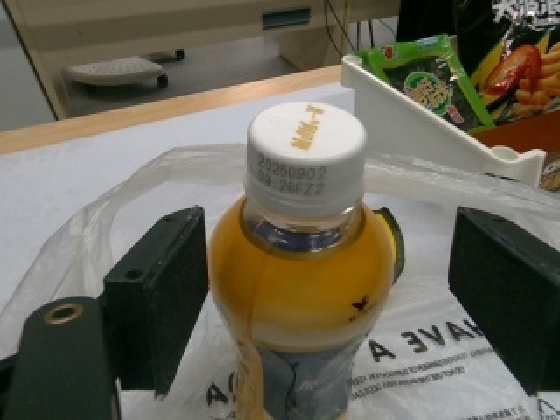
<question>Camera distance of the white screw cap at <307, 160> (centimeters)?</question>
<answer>8.4</answer>
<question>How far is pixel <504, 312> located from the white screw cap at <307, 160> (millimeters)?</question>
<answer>53</answer>
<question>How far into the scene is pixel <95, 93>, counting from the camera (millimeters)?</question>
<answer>1793</answer>
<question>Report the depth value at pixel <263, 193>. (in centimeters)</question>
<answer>9.4</answer>
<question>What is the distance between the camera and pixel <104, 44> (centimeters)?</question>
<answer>127.9</answer>
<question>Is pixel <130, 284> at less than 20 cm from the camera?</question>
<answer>yes</answer>
